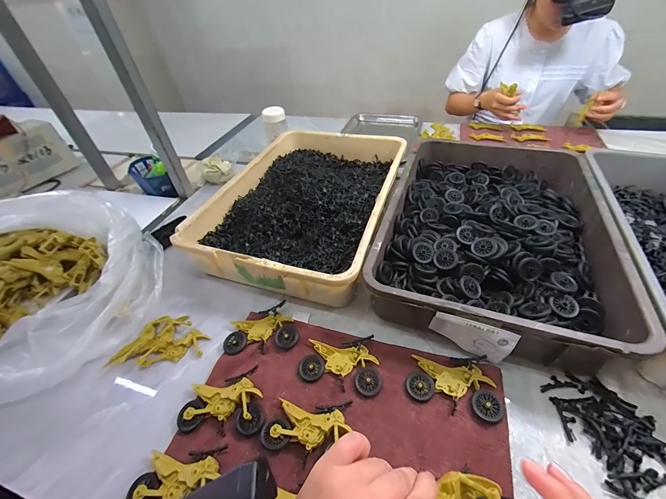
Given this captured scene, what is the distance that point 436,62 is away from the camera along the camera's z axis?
2121 millimetres

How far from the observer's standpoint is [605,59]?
0.875 m

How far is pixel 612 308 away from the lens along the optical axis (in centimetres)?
41.0

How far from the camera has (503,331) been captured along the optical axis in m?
0.367

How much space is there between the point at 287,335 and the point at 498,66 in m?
1.096

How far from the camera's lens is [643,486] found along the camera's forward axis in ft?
1.025

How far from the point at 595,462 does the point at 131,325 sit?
2.205 ft

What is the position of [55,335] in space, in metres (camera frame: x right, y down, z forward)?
(-0.428, 0.133, 0.449)

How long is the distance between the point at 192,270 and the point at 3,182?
29.32 inches

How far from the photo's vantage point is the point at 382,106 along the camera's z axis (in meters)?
2.345

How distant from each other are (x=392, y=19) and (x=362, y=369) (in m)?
2.422

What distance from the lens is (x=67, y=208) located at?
0.618m

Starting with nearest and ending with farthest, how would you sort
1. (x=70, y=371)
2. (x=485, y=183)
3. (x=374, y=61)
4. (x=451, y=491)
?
(x=451, y=491) < (x=70, y=371) < (x=485, y=183) < (x=374, y=61)

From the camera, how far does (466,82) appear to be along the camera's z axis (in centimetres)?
102.7

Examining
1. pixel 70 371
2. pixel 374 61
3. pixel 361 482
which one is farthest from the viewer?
pixel 374 61

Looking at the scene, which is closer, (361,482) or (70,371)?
(361,482)

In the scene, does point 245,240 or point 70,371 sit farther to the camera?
point 245,240

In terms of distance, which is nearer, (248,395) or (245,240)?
(248,395)

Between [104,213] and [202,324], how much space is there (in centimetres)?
34.3

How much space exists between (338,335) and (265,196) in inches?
14.52

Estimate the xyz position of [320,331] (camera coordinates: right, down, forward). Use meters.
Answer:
(-0.021, 0.133, 0.472)

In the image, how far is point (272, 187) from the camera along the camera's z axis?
701 millimetres

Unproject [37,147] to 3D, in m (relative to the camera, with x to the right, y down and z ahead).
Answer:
(-0.888, -0.307, 0.874)
